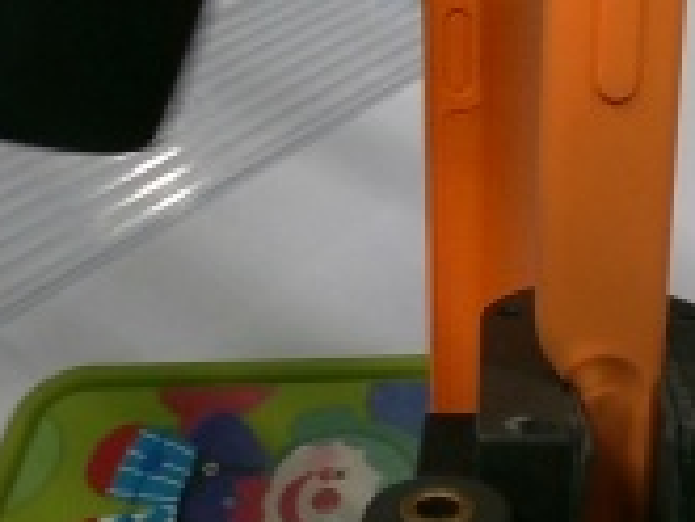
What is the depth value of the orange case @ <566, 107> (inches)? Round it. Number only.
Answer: 3
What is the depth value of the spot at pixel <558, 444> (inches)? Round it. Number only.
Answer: 3
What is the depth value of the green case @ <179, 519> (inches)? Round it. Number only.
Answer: 8
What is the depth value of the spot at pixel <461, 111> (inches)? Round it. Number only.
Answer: 5
